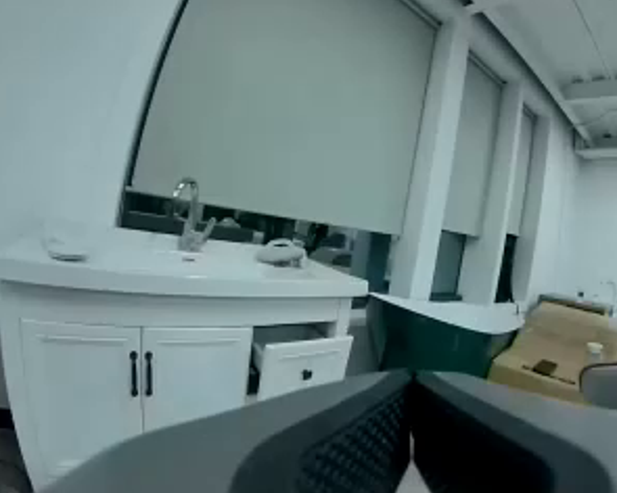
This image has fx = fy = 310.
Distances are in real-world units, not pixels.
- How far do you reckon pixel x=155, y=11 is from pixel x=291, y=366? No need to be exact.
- about 1.4 metres
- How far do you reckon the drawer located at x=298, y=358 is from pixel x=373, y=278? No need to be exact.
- about 1.6 metres
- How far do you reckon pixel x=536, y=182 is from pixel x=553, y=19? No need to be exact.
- about 1.7 metres
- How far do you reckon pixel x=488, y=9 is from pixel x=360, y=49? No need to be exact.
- about 1.1 metres
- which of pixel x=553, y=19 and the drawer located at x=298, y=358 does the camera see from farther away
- pixel x=553, y=19
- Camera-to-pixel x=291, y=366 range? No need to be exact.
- about 0.9 metres
